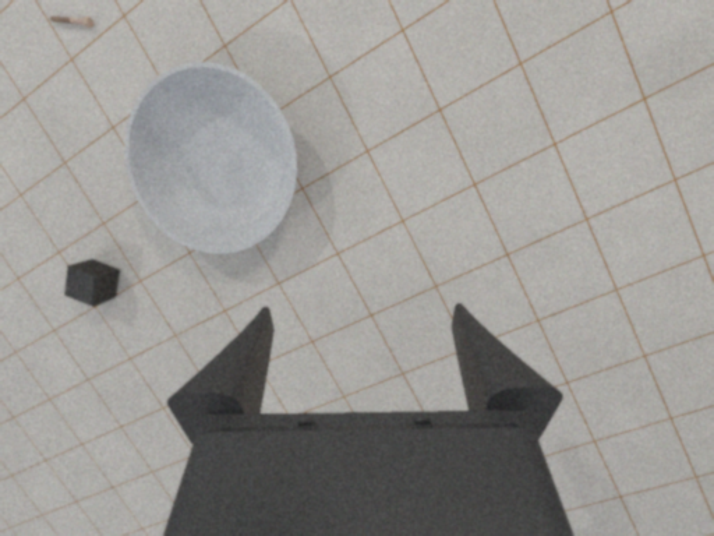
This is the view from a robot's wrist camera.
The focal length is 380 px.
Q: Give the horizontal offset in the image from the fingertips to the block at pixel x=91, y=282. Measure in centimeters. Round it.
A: Left 21 centimeters
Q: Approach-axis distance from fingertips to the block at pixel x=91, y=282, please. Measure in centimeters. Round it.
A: 12 centimeters
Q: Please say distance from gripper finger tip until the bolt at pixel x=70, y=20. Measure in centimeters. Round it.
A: 31 centimeters
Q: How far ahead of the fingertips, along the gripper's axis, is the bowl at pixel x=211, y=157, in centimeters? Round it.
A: 16 centimeters
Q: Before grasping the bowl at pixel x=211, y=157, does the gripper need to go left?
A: Yes
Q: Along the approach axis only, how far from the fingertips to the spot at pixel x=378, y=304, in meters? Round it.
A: 0.10 meters
